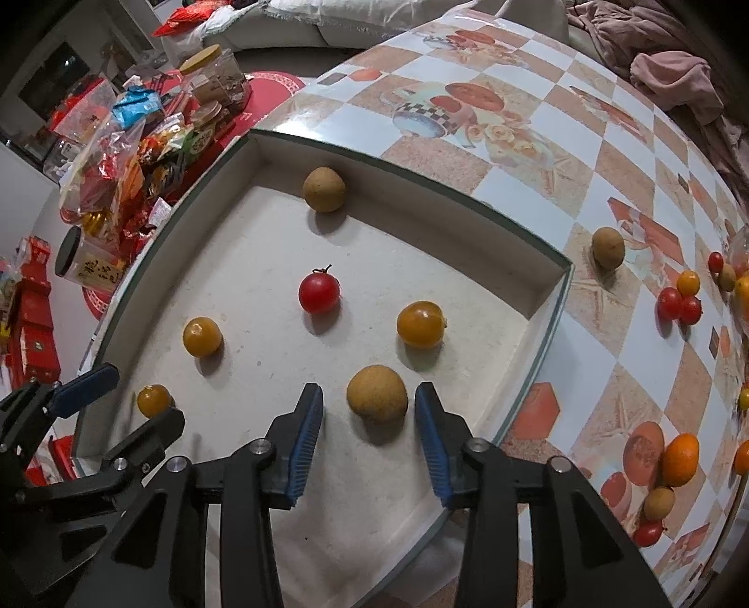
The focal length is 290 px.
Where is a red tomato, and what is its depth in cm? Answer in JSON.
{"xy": [318, 290], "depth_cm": 13.1}
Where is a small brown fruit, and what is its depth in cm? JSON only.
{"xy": [323, 191], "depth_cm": 14.4}
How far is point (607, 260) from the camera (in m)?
0.123
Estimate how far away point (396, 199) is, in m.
0.146
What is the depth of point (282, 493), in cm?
6.2
